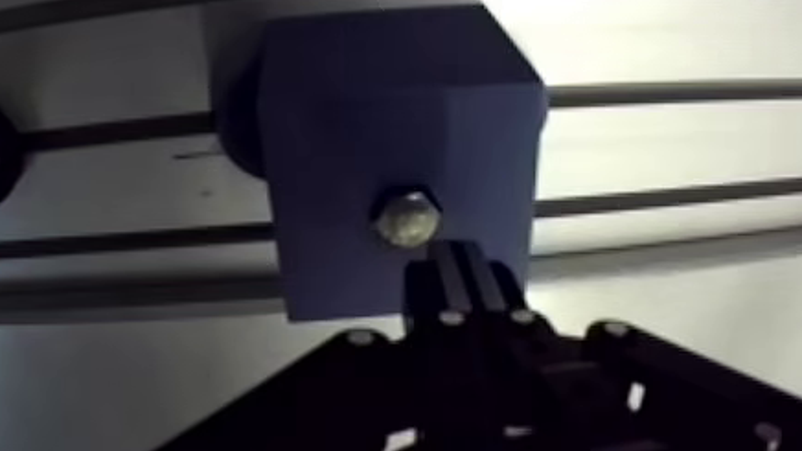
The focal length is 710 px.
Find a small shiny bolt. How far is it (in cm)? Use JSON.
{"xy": [409, 214], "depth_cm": 19.0}
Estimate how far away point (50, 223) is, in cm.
27.9
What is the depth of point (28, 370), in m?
0.31
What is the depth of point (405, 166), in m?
0.19
